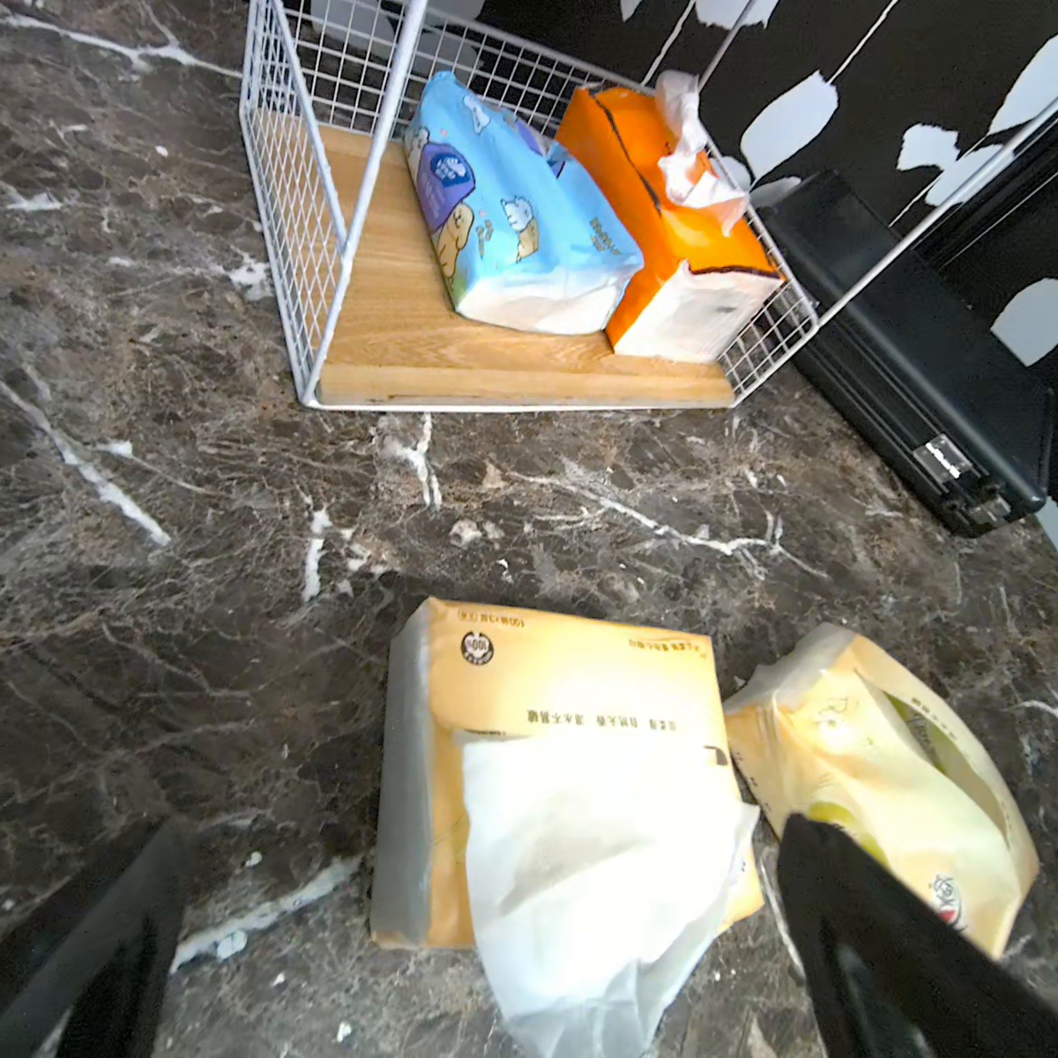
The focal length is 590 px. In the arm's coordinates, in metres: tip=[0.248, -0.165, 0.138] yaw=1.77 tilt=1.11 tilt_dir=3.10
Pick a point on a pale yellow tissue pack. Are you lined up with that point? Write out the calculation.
Pale yellow tissue pack: at (853, 747)
Spot straight below the gripper: (323, 892)
Offset right in the picture ≈ 0.197 m
Offset up in the picture ≈ 0.049 m
Picture right, in the arm's axes = (cos(yaw), sin(yaw)) = (cos(1.77), sin(1.77)) = (-0.198, 0.980)
Picture up, in the arm's axes = (-sin(yaw), cos(yaw)) = (-0.980, -0.198)
Move = offset right × picture right + offset up × picture up = 0.197 × (-0.198, 0.980) + 0.049 × (-0.980, -0.198) = (-0.087, 0.183) m
New position = tip + move = (0.248, -0.165) + (-0.087, 0.183) = (0.161, 0.018) m
Distance to move = √((-0.087)² + 0.183²) = 0.203 m
Lined up (within 0.02 m)? 0.203 ≥ 0.02, so no
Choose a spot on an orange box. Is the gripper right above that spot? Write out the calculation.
Orange box: at (705, 284)
Spot straight below the gripper: (323, 892)
Offset right in the picture ≈ 0.153 m
Offset up in the picture ≈ 0.275 m
Picture right, in the arm's axes = (cos(yaw), sin(yaw)) = (cos(1.77), sin(1.77)) = (-0.198, 0.980)
Picture up, in the arm's axes = (-sin(yaw), cos(yaw)) = (-0.980, -0.198)
Move = offset right × picture right + offset up × picture up = 0.153 × (-0.198, 0.980) + 0.275 × (-0.980, -0.198) = (-0.300, 0.095) m
New position = tip + move = (0.248, -0.165) + (-0.300, 0.095) = (-0.052, -0.070) m
Distance to move = √((-0.300)² + 0.095²) = 0.315 m
Lined up (within 0.02 m)? 0.315 ≥ 0.02, so no
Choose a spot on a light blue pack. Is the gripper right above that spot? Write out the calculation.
Light blue pack: at (540, 258)
Spot straight below the gripper: (323, 892)
Offset right in the picture ≈ 0.058 m
Offset up in the picture ≈ 0.265 m
Picture right, in the arm's axes = (cos(yaw), sin(yaw)) = (cos(1.77), sin(1.77)) = (-0.198, 0.980)
Picture up, in the arm's axes = (-sin(yaw), cos(yaw)) = (-0.980, -0.198)
Move = offset right × picture right + offset up × picture up = 0.058 × (-0.198, 0.980) + 0.265 × (-0.980, -0.198) = (-0.271, 0.004) m
New position = tip + move = (0.248, -0.165) + (-0.271, 0.004) = (-0.023, -0.161) m
Distance to move = √((-0.271)² + 0.004²) = 0.271 m
Lined up (within 0.02 m)? 0.271 ≥ 0.02, so no
